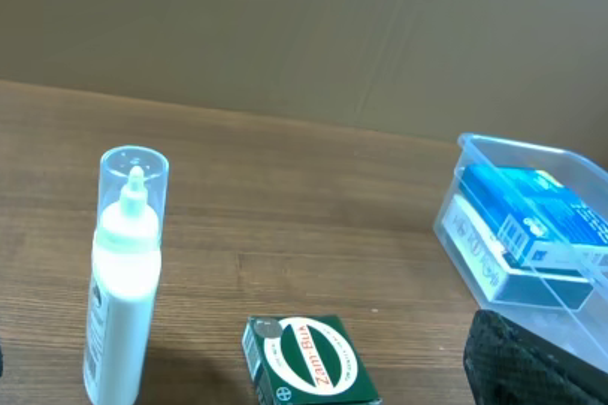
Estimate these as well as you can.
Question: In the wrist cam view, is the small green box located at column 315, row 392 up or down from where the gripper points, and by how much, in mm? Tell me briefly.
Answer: 153 mm down in the wrist view.

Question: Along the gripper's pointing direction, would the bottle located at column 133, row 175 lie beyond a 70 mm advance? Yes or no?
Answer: yes

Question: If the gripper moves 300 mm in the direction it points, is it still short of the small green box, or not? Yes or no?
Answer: no

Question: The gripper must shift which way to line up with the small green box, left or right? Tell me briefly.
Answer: I'd say right.

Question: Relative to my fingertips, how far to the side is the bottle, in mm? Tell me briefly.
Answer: For the bottle: 40 mm left.

